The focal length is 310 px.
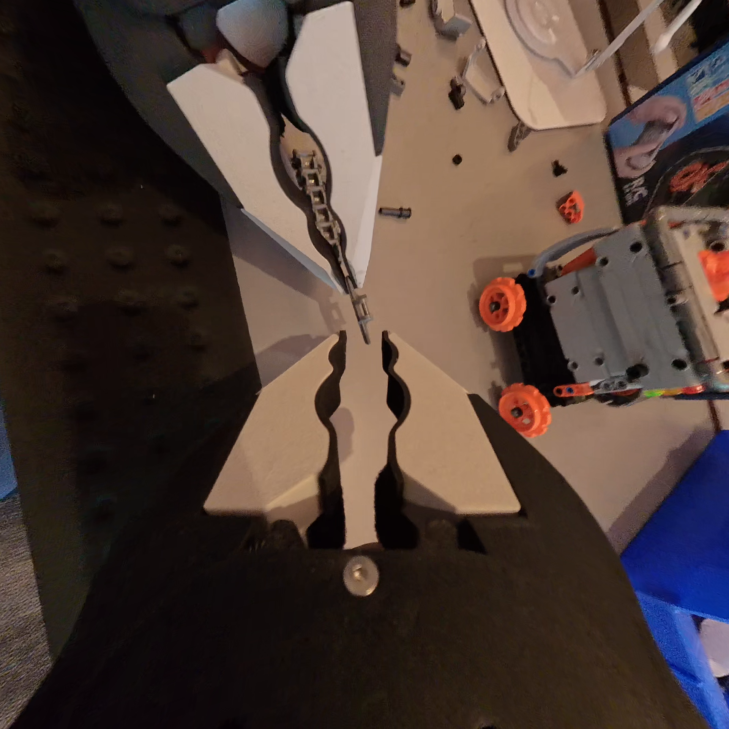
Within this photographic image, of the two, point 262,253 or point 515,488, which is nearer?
point 515,488

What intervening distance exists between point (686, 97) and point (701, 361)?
329 mm

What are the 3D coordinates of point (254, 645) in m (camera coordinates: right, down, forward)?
(-0.015, 0.039, 0.042)

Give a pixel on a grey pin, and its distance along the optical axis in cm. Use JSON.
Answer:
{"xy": [395, 212], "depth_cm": 22.3}

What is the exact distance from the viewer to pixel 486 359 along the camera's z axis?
0.808 ft

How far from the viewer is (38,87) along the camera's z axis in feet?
0.448

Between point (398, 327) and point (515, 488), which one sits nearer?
point (515, 488)

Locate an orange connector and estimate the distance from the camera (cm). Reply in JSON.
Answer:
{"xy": [570, 205], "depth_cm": 30.0}

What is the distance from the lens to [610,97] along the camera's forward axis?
1.227 feet

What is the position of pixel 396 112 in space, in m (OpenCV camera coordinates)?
(0.025, -0.199, 0.242)

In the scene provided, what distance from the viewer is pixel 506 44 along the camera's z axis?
30.1 cm

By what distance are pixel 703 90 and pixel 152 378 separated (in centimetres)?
51.0

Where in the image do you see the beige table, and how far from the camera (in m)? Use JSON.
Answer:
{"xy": [434, 244], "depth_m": 0.241}

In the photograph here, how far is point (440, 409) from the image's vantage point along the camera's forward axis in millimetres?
89

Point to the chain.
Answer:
[321,215]

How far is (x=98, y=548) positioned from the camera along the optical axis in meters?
0.126

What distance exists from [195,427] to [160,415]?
0.016m

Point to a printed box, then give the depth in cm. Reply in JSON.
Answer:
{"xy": [670, 130], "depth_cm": 30.6}

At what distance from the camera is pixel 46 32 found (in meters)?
0.140

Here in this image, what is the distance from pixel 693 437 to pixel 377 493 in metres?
0.399

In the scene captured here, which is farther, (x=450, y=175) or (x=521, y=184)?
(x=521, y=184)

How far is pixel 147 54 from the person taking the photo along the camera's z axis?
94mm
